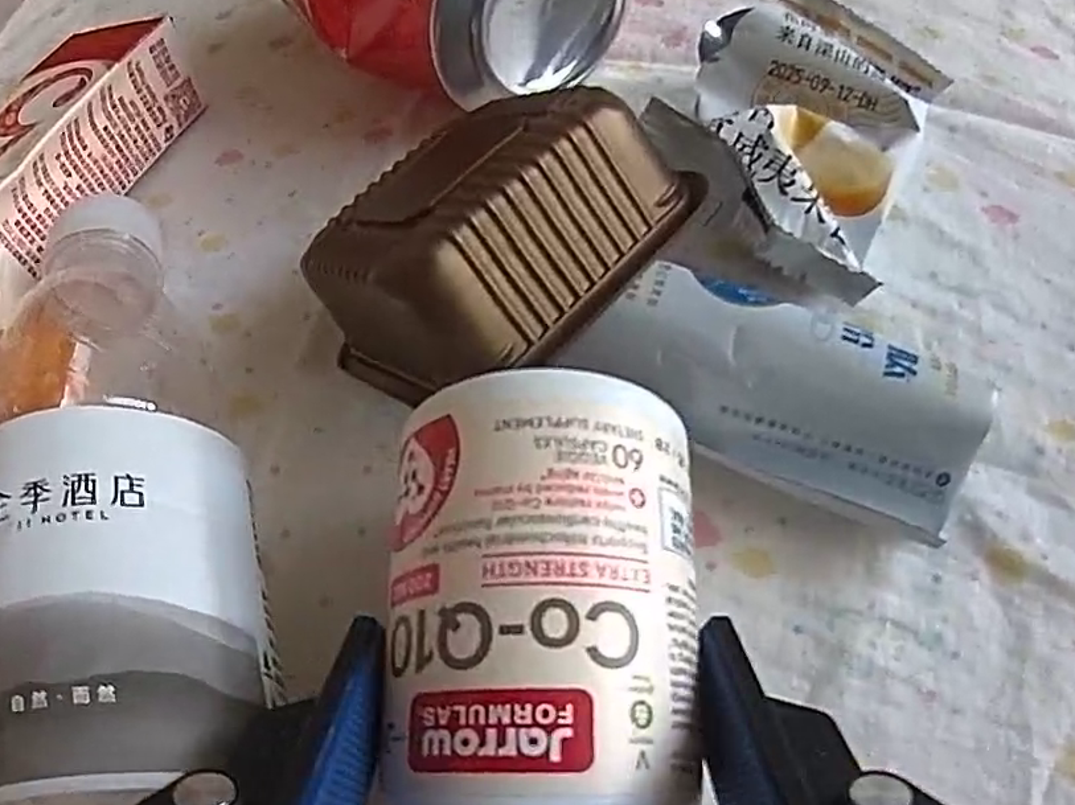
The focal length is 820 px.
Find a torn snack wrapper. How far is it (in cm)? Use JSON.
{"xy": [812, 142], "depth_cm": 16.2}
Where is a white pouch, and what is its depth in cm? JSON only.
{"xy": [825, 393], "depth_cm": 12.9}
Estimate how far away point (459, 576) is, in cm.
10.4
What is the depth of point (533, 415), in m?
0.110
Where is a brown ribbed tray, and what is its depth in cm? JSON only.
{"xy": [509, 233], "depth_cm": 12.7}
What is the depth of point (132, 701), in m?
0.098
